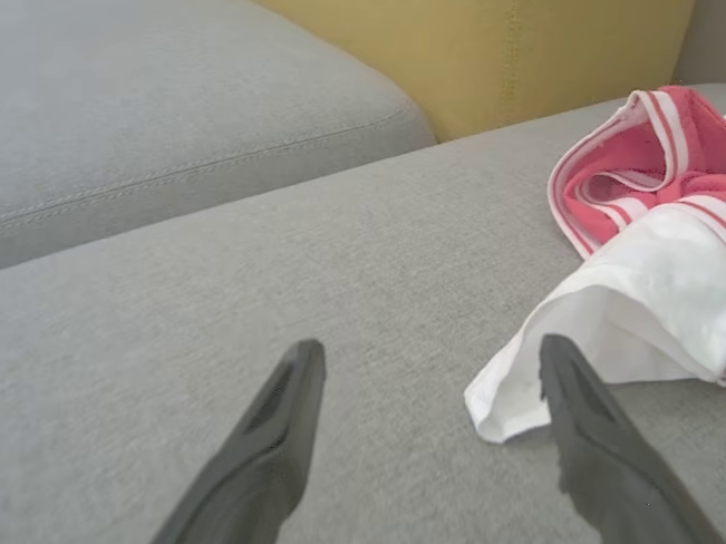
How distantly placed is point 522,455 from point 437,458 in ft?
0.09

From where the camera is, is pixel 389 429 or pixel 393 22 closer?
pixel 389 429

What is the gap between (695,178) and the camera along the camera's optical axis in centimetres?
24.1

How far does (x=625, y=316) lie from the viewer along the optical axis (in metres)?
0.17

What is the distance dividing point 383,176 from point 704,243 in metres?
0.22

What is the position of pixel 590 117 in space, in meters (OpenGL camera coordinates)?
(0.191, 0.130, -0.445)

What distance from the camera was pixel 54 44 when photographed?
0.63 metres

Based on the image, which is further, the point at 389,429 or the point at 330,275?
the point at 330,275

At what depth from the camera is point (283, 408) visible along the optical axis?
3.46 inches

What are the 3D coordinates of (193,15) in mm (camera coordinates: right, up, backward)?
(-214, 328, -740)

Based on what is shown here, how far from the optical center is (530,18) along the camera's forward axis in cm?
51.7

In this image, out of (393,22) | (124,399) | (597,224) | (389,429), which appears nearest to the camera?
(389,429)

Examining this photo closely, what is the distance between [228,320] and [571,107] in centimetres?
48.6

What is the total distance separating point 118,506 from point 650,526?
16.6 centimetres

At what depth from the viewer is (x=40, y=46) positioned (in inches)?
24.69

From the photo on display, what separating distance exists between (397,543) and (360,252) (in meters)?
0.15

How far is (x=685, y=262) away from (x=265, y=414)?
0.16m

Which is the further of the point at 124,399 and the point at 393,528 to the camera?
the point at 124,399

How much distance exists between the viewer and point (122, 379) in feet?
0.72

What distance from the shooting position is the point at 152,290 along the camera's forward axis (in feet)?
0.89

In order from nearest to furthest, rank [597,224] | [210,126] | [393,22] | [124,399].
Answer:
[124,399]
[597,224]
[210,126]
[393,22]

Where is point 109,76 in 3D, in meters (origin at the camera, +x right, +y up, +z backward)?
(-0.238, 0.185, -0.555)

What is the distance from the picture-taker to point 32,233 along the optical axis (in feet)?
1.41
